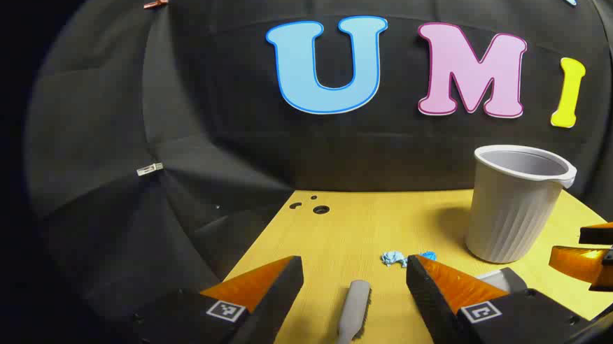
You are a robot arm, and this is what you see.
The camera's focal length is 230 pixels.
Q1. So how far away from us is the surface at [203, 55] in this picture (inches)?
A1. 24.2 in

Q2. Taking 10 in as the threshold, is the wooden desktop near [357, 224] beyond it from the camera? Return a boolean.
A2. True

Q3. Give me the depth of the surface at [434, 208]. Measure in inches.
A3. 23.7 in

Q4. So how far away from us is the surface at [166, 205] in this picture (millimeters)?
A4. 654 mm

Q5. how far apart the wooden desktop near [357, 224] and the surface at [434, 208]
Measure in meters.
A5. 0.254 m

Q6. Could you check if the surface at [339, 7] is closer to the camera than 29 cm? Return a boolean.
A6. False

